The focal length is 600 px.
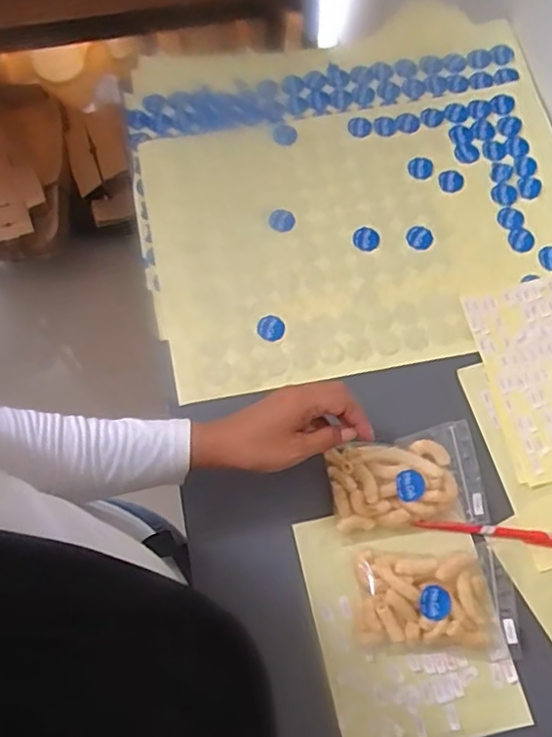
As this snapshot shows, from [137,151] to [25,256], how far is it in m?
0.76

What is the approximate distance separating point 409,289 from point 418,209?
0.10m

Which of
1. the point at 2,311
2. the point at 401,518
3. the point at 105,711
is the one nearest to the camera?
the point at 105,711

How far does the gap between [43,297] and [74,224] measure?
303mm

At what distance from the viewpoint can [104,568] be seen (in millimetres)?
273

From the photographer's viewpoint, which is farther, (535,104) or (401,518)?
(535,104)

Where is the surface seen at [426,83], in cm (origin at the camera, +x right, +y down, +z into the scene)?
(17.7, -33.6, 73.4)

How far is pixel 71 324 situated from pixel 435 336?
4.238 ft

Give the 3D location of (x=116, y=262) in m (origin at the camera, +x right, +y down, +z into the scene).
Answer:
(-0.403, -0.267, 1.509)

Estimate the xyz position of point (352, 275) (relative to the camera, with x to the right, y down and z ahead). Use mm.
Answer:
(82, -99, 658)

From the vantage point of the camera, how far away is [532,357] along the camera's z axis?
2.072 ft

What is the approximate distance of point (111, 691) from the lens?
0.827 ft

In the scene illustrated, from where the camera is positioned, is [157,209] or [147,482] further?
[157,209]

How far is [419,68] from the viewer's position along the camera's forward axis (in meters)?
0.74

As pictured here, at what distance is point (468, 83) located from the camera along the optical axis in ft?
2.42

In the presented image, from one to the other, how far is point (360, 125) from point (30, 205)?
904 millimetres

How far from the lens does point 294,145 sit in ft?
2.30

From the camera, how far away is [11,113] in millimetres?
1347

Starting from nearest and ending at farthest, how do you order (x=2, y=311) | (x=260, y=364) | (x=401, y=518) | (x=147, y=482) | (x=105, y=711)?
(x=105, y=711) < (x=147, y=482) < (x=401, y=518) < (x=260, y=364) < (x=2, y=311)

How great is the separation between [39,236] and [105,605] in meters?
1.21

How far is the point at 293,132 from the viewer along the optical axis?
0.71 metres

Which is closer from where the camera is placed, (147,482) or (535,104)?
(147,482)

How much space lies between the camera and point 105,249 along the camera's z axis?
1.49 meters
